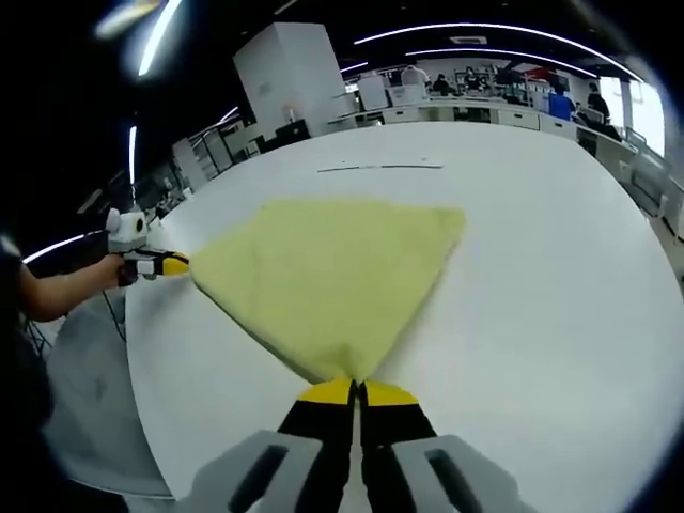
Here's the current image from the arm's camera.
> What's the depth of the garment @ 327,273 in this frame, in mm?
about 202 millimeters
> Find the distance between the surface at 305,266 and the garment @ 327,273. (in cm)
about 3 centimeters
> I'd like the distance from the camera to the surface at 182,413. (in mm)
about 137 millimeters
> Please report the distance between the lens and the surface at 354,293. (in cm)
about 18 centimeters
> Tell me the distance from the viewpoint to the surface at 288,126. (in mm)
about 2190 millimeters
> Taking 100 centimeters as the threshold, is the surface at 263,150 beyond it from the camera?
yes
